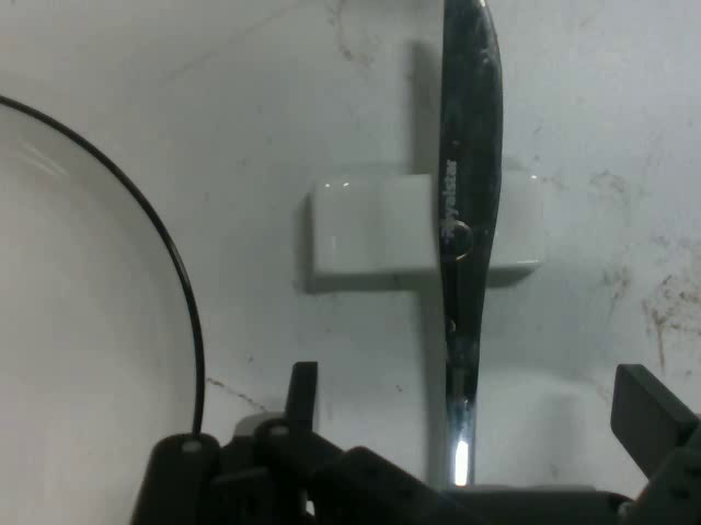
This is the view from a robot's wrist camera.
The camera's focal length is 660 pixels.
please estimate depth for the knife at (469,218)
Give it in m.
I'd say 0.207 m.
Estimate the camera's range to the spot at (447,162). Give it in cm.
20.8 cm, roughly.
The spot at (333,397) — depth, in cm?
22.5 cm or so.
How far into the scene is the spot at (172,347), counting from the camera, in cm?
It's roughly 22.4 cm from the lens.
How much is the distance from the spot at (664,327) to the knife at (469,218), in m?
Approximately 0.079 m.
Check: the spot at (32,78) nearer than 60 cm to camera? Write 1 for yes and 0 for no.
1
